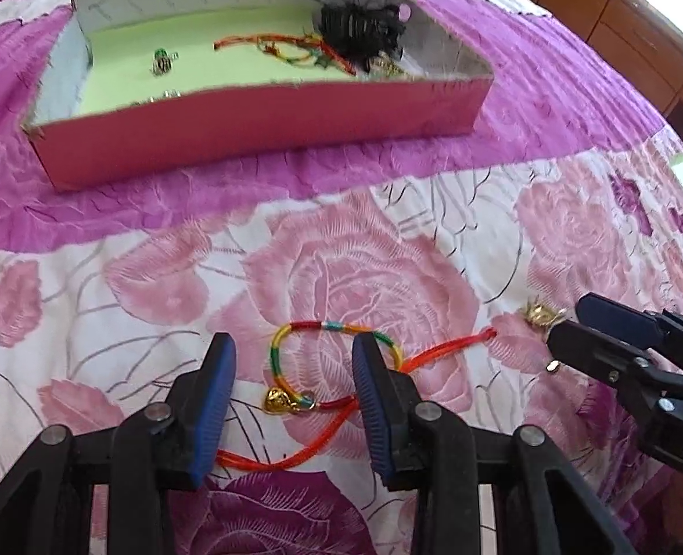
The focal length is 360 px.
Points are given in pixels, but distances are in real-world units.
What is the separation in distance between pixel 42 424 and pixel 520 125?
1.181 feet

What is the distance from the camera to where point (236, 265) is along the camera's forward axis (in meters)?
0.15

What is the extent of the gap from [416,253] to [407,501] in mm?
112

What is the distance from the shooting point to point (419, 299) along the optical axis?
16.1 centimetres

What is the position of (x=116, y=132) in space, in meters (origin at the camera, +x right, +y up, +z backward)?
(-0.098, 0.064, -0.125)

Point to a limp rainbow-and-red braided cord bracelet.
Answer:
(331, 331)

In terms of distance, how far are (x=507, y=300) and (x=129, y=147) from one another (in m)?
0.20

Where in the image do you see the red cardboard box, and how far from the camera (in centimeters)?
[262,119], 15.5 centimeters

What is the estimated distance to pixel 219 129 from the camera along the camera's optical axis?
150mm

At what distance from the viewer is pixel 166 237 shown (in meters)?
0.14

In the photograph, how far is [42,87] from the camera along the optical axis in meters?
0.12

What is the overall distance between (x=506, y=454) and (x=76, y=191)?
207mm

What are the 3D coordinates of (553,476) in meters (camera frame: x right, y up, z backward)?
(0.049, -0.044, -0.060)

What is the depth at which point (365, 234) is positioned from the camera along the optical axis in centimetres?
17.1

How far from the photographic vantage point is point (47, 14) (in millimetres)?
236

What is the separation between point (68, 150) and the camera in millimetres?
120

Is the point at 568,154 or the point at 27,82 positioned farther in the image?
the point at 568,154

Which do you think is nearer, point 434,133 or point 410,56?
point 434,133

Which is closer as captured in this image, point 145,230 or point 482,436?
point 482,436
